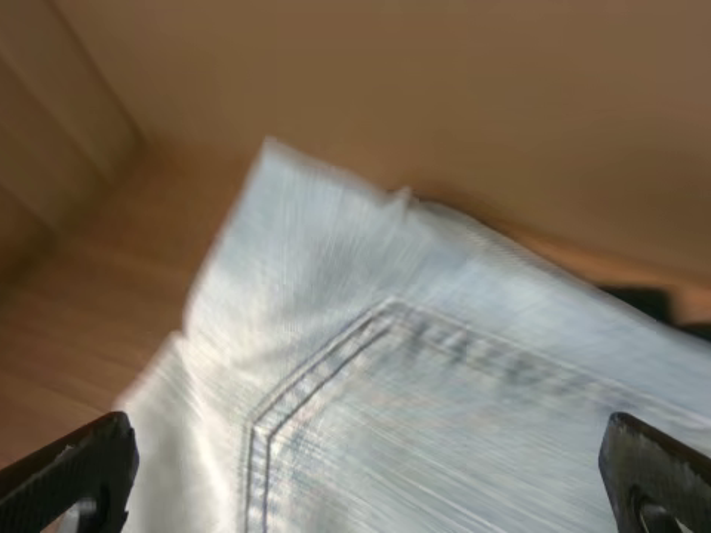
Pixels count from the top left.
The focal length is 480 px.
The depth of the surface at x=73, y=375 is 31.4 centimetres.
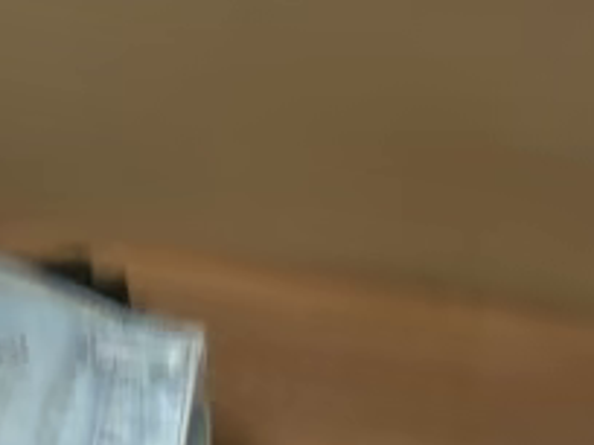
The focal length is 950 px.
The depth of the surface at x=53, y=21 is 43.9 centimetres.
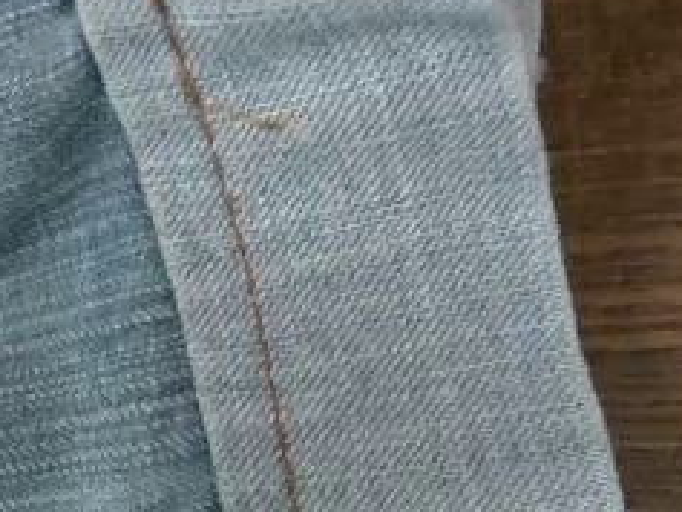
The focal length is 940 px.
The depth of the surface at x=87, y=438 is 9.7 centimetres.
